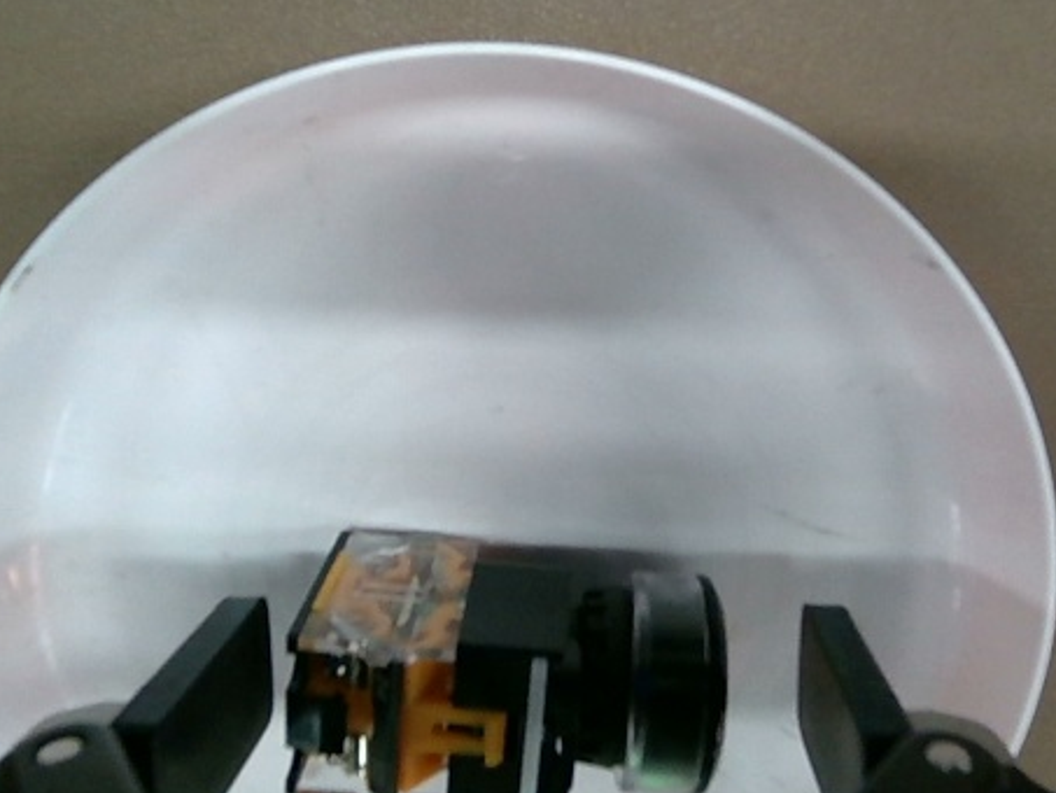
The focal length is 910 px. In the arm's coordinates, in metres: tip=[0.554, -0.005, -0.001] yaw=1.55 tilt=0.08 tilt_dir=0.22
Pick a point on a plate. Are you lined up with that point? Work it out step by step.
Plate: at (490, 292)
Spot straight below the gripper: (543, 626)
Error right in the image ≈ -0.007 m
Error up in the image ≈ 0.062 m
Image right, in the arm's axes = (cos(yaw), sin(yaw)) = (cos(1.55), sin(1.55)) = (0.021, 1.000)
Image up, in the arm's axes = (-sin(yaw), cos(yaw)) = (-1.000, 0.021)
Move = error right × image right + error up × image up = -0.007 × (0.021, 1.000) + 0.062 × (-1.000, 0.021) = (-0.062, -0.006) m
New position = tip + move = (0.554, -0.005) + (-0.062, -0.006) = (0.492, -0.011) m
Length of the move = √((-0.062)² + (-0.006)²) = 0.062 m
Lined up (within 0.02 m)? 0.062 ≥ 0.02, so no
